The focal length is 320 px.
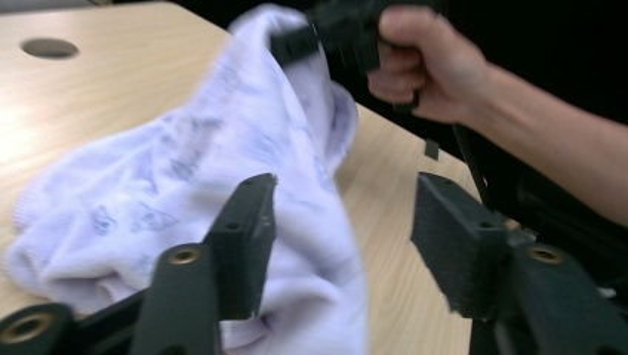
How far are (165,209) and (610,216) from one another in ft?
1.30

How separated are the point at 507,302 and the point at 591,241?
15.01 inches

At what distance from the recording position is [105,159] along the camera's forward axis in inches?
9.72

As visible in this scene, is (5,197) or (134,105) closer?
(5,197)

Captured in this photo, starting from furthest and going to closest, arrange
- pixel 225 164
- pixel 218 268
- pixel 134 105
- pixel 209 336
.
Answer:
pixel 134 105
pixel 225 164
pixel 218 268
pixel 209 336

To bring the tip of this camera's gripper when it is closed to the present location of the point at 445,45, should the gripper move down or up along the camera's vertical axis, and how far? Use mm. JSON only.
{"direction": "up", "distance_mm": 103}

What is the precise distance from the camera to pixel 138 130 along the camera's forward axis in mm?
277

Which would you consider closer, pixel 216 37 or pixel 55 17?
pixel 55 17

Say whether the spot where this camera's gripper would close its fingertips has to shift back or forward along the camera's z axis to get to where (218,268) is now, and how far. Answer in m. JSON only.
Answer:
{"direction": "back", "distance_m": 0.043}

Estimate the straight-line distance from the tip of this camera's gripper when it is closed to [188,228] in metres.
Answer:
0.11

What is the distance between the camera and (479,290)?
0.236 feet

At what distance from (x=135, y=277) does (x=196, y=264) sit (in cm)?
13.8

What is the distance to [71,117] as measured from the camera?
0.30 meters

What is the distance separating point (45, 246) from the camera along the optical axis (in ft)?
0.62

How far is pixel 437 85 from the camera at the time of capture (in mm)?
269

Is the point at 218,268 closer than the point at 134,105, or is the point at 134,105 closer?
the point at 218,268

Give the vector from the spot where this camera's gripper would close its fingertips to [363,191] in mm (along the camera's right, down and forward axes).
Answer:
(44, 8, 237)

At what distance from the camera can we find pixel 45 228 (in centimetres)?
19.5

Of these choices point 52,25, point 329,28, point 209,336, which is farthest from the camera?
point 52,25

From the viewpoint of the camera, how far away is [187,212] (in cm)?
18.2

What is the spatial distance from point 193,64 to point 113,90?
4.73 inches

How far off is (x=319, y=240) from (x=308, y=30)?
143 millimetres

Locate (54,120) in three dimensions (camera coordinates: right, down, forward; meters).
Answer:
(-0.235, -0.052, 0.287)

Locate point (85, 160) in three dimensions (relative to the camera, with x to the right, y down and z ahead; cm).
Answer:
(-17.3, -1.3, 24.0)

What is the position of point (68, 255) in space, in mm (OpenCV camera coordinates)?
(-139, 44, 181)

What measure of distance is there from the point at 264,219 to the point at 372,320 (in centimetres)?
19.4

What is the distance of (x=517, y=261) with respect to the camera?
0.213 ft
